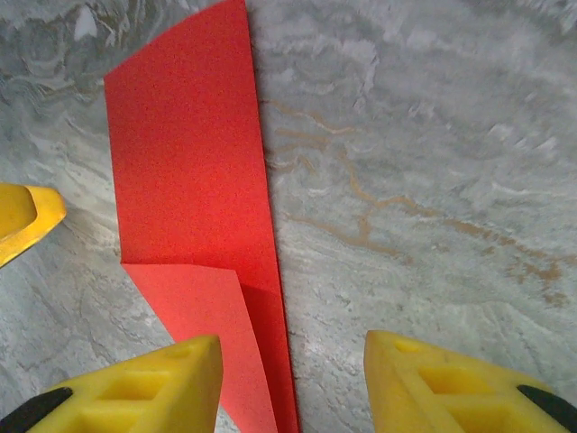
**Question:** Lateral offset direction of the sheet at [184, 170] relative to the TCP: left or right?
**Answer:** Left.

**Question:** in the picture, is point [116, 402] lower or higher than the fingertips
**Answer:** Lower.

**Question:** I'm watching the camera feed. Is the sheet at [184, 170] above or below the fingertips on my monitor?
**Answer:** Above.

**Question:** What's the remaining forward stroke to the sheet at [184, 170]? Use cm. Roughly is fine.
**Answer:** 8 centimeters.

